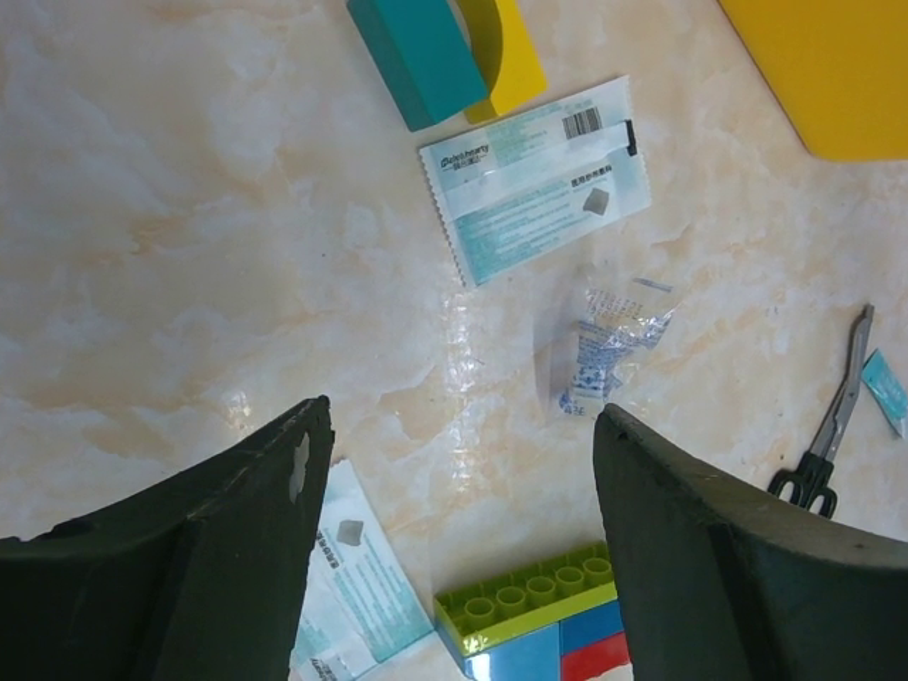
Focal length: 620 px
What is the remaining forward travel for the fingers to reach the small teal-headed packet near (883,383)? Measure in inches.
5.8 inches
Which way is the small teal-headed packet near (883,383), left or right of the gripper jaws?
Right
